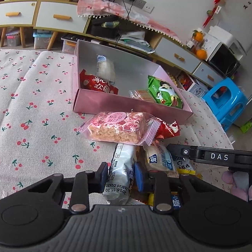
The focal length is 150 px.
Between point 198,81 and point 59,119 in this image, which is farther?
point 198,81

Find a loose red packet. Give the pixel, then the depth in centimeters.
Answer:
[166, 130], 22.9 centimeters

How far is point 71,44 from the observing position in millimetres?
881

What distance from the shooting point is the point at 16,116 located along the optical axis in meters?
0.160

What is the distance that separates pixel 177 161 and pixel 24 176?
8.26 inches

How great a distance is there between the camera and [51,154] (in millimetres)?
155

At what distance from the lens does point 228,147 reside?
37.3 centimetres

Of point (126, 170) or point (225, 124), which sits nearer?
point (126, 170)

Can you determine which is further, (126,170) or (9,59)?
(9,59)

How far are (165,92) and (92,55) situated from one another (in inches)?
7.78

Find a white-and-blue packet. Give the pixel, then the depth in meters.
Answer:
(122, 174), 0.129 meters

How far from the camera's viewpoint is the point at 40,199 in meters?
0.057

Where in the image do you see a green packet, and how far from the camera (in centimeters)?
(162, 92), 31.0 centimeters

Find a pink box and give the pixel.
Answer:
(102, 100)

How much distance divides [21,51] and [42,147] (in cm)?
27.6

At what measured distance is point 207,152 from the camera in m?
0.140

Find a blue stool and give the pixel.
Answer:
(223, 100)

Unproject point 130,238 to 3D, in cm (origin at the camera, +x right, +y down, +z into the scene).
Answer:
(0.2, 4.0, 4.0)

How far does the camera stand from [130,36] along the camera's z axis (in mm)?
923

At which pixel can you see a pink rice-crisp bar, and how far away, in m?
(120, 128), 0.156 m

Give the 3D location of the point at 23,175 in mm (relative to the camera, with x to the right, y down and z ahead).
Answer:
(-112, 53, 122)

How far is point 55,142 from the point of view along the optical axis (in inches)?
6.55

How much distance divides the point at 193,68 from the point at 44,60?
1.298 m
